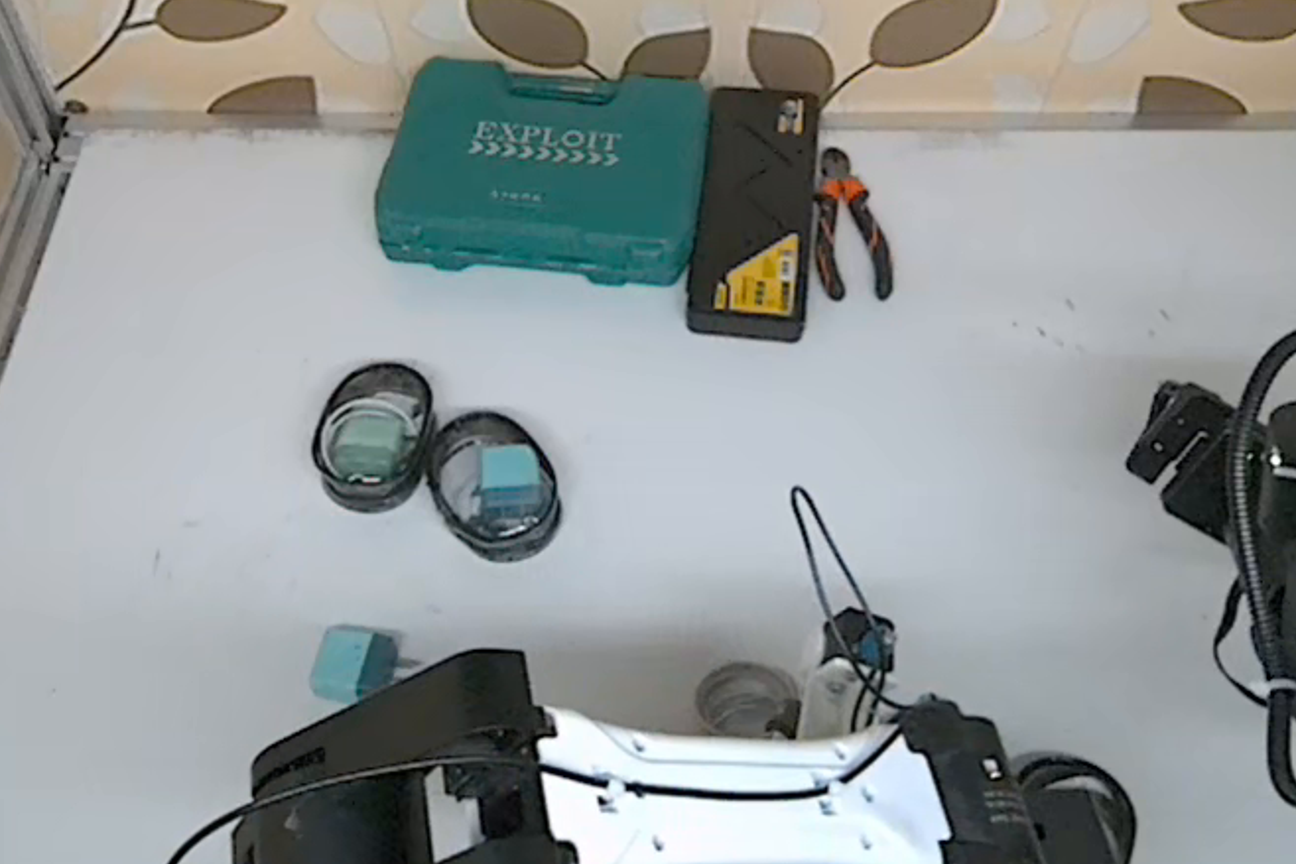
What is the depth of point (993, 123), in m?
1.254
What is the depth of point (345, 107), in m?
1.236
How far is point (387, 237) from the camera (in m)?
1.108
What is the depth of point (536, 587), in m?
0.969
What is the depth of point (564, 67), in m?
1.227
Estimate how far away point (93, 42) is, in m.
1.212
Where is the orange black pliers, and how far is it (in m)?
(842, 197), 1.169 m
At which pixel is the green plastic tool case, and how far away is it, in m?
(485, 168), 1.142 m
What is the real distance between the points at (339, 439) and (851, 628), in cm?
41.7
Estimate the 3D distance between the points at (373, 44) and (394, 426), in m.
0.353
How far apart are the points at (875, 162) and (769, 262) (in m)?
0.163
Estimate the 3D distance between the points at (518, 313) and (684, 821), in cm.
63.1
